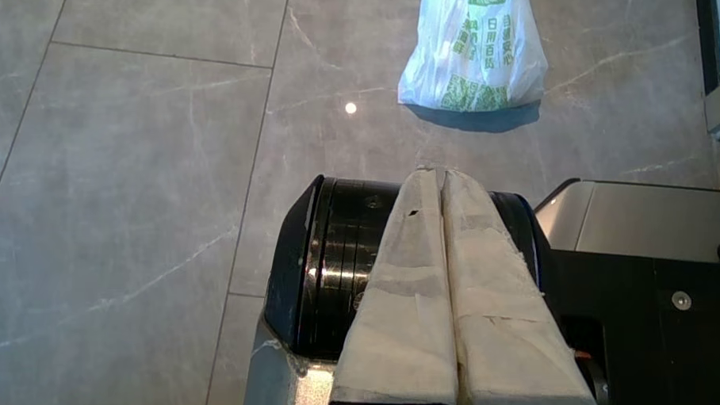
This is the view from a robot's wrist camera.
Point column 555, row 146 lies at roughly 91 cm from the camera.
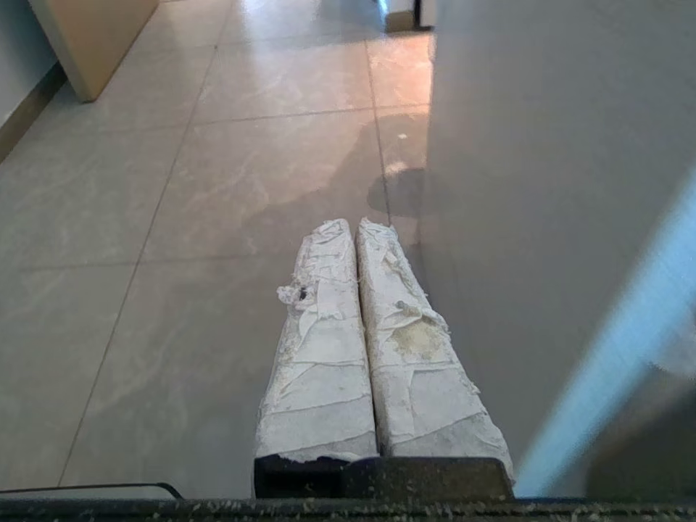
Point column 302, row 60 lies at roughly 175 cm from the camera.
